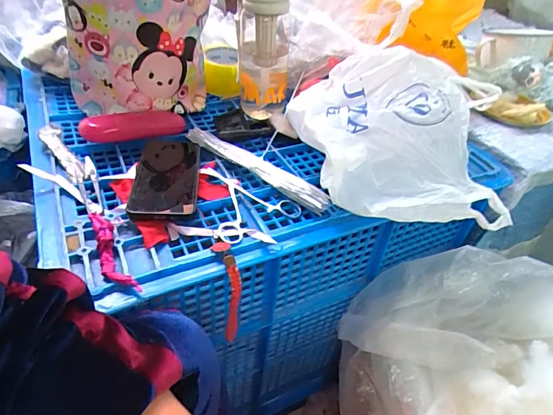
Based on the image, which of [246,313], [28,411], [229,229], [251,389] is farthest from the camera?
[251,389]

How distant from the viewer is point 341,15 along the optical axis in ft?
2.130

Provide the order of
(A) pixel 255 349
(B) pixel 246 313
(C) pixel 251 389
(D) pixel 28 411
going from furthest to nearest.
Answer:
(C) pixel 251 389 → (A) pixel 255 349 → (B) pixel 246 313 → (D) pixel 28 411

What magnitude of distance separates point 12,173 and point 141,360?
0.730m

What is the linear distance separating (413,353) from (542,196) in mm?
373

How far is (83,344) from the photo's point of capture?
11.09 inches

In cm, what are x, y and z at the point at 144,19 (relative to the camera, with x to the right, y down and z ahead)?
(-17.2, -24.6, 51.7)

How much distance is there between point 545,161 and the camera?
638mm

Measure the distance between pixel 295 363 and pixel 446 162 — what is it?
43.8cm

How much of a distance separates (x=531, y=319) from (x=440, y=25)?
0.515 meters

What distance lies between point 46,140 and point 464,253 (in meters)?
0.590

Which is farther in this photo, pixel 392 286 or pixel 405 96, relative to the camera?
pixel 392 286

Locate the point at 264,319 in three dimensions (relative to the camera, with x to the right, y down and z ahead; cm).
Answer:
(-1.6, 15.5, 54.7)

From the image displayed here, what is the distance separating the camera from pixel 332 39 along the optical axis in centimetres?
59.4

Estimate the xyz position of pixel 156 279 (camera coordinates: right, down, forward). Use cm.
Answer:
(-12.4, 7.5, 40.9)

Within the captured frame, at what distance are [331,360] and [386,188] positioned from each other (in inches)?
17.24

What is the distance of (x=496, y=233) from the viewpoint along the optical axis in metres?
0.664

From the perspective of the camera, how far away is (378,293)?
1.890ft

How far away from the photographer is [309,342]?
683 mm

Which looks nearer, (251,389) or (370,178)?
(370,178)

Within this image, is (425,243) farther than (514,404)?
Yes

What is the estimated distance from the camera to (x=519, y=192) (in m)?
0.637

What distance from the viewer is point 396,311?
55.3 cm
